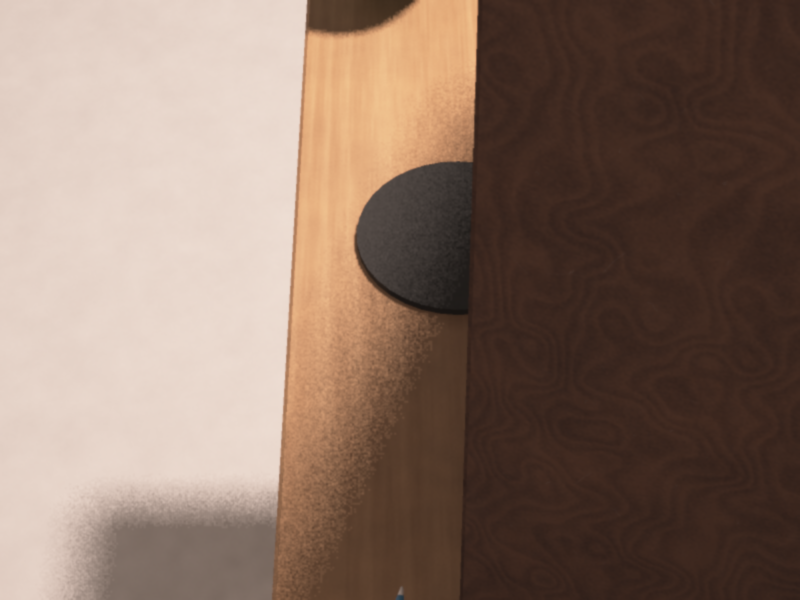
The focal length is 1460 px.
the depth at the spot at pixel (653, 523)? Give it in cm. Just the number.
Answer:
48.1
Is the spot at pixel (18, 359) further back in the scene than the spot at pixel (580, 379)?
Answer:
Yes
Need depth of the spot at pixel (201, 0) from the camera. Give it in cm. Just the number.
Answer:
189.0
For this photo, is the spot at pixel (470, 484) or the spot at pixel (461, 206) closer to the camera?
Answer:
spot at pixel (470, 484)
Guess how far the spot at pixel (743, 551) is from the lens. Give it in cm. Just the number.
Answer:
47.4
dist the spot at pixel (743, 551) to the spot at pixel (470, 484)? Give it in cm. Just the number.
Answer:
9.4
